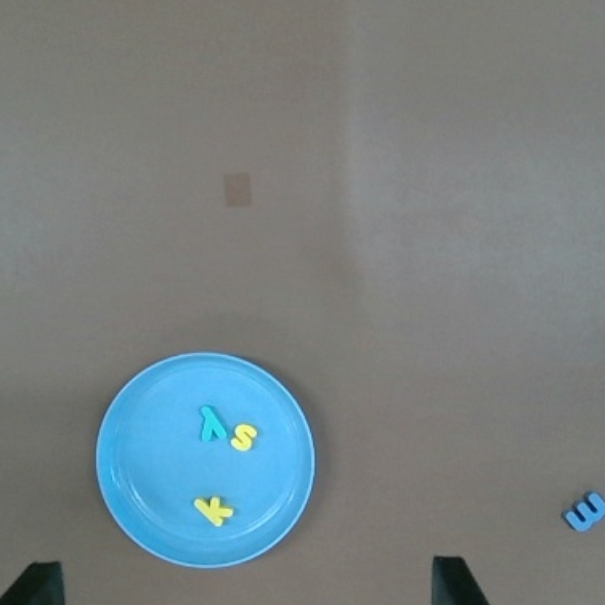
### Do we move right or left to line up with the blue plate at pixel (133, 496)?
Left

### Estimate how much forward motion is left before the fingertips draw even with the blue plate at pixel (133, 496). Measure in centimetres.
40.2 cm

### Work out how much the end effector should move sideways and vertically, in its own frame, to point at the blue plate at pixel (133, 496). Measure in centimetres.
Left: 13.6 cm / down: 12.2 cm

